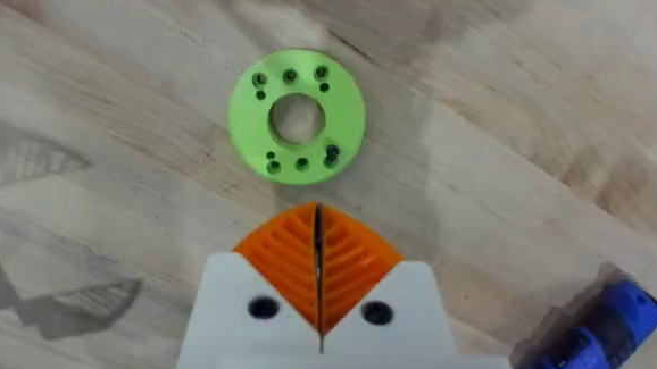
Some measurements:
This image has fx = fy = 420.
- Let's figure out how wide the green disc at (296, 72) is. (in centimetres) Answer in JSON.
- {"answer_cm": 8.8}
